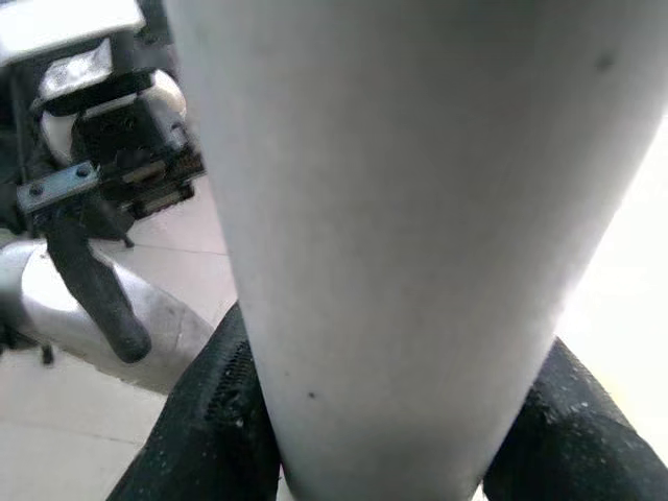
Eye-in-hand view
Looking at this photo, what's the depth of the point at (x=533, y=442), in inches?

approximately 2.4 in

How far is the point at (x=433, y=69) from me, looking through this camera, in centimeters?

approximately 3.5 cm

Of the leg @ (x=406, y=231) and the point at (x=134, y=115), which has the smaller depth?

the leg @ (x=406, y=231)

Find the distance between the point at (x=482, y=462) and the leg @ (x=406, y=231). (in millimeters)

approximately 41 mm

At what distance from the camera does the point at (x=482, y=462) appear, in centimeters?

approximately 6.3 cm

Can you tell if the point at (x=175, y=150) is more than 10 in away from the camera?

nope

